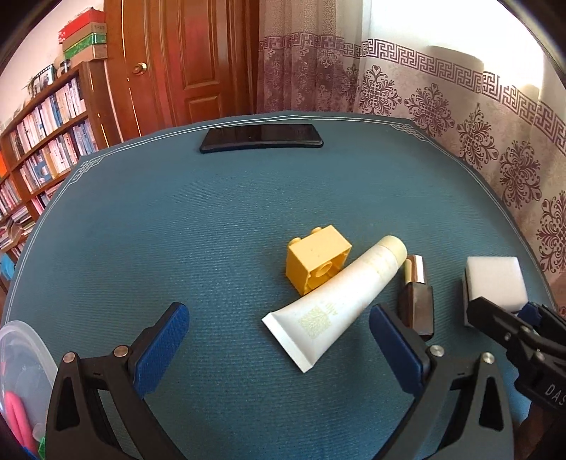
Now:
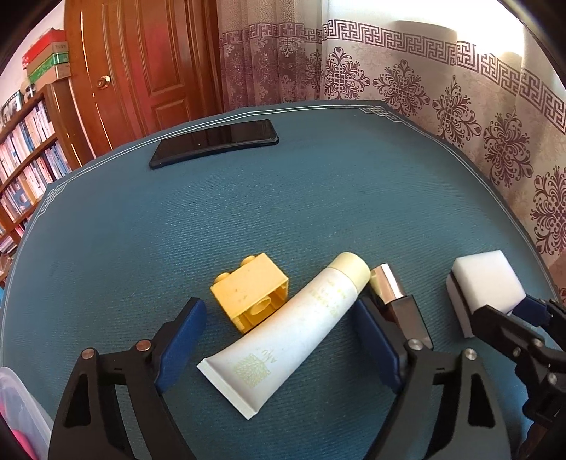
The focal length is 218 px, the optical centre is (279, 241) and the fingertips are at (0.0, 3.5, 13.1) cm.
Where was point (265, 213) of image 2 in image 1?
[317, 202]
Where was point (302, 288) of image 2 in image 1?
[357, 258]
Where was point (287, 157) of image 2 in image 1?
[331, 159]
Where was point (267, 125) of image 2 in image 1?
[312, 129]
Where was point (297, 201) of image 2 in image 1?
[343, 196]
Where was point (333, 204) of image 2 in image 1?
[371, 202]
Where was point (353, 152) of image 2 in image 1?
[388, 163]
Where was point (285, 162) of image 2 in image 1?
[329, 163]
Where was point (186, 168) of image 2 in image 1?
[236, 156]
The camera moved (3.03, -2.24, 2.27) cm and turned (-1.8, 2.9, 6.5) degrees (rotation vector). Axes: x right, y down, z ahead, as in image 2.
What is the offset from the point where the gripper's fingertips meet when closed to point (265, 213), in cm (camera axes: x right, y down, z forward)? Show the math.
In image 1: (317, 202)
Lens distortion: small
Corrected for the turn = (317, 202) rotated by (1.8, -2.9, -6.5) degrees = (301, 192)
Parallax in x = 301 - 265 = 36 px
Pixels from centre = 301 - 279 = 22 px
Depth = (focal length * move right - pixels from centre * move ahead) / parallax = (218 * 3.03 - 22 * 2.27) / 36 = (660.54 - 49.94) / 36 = 610.6 / 36 = 17.0 cm
Right of the camera = (x - centre x) * depth / focal length = (265 - 279) * 17.0 / 218 = -1.1 cm
Down from the camera = (y - centre y) * depth / focal length = (213 - 241) * 17.0 / 218 = -2.2 cm
From the fingertips = (right, down, depth) - fingertips = (-1.1, -2.2, 17.0) - (0.0, 3.5, 13.1) = (-1.1, -5.7, 3.9) cm
If I closed now, would that point be between the fingertips? no
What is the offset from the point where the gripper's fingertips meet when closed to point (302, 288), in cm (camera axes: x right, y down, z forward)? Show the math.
In image 1: (357, 258)
Lens distortion: small
Corrected for the turn = (357, 258) rotated by (1.8, -2.9, -6.5) degrees = (346, 243)
Parallax in y = 243 - 288 = -45 px
Pixels from centre = 243 - 241 = 2 px
Depth = (focal length * move down - pixels from centre * move ahead) / parallax = (218 * (-2.24) - 2 * 2.27) / (-45) = (-488.32 - 4.54) / (-45) = -492.86 / (-45) = 11.0 cm
Right of the camera = (x - centre x) * depth / focal length = (302 - 279) * 11.0 / 218 = 1.2 cm
Down from the camera = (y - centre y) * depth / focal length = (288 - 241) * 11.0 / 218 = 2.4 cm
From the fingertips = (right, down, depth) - fingertips = (1.2, 2.4, 11.0) - (0.0, 3.5, 13.1) = (1.2, -1.1, -2.1) cm
If I closed now, would that point be between the fingertips? maybe
